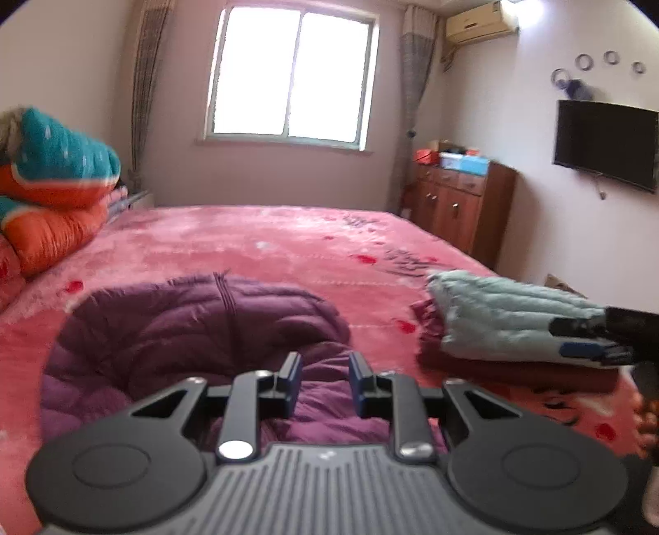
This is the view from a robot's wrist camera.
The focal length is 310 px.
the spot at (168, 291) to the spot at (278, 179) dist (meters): 2.21
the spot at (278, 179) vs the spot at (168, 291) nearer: spot at (168, 291)
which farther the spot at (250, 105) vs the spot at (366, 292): spot at (250, 105)
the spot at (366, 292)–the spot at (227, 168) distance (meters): 2.03
